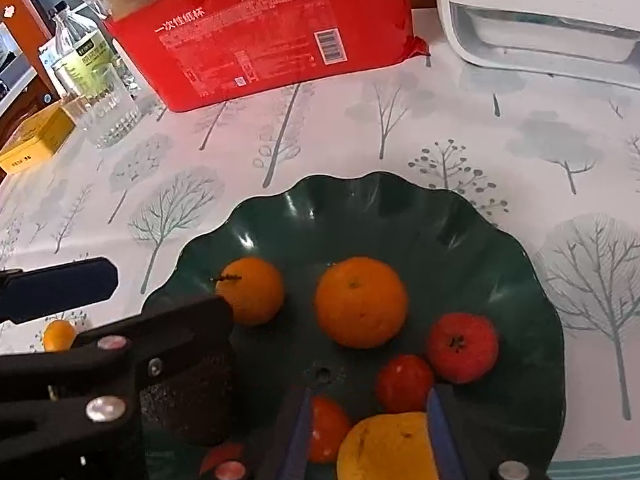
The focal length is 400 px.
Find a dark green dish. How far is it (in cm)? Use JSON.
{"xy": [453, 261], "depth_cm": 21.4}
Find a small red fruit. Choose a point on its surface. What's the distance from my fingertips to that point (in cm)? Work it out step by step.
Where the fingertips would meet: pixel (373, 401), depth ≈ 12.9 cm
Small red fruit: pixel (464, 341), depth ≈ 17.5 cm
Forward = object depth - fingertip depth = 17.5 - 12.9 = 4.6 cm
Right of the fingertips ≈ 4.1 cm
Down from the fingertips ≈ -1.4 cm
Total distance = √(forward² + right² + down²) = √(4.6² + 4.1² + (-1.4)²) = 6.3 cm
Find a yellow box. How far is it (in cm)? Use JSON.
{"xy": [42, 134], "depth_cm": 42.0}
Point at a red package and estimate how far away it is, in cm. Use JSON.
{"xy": [238, 16], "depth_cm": 28.0}
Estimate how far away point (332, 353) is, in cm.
21.0
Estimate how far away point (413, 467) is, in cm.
13.4
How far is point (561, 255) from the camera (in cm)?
22.0
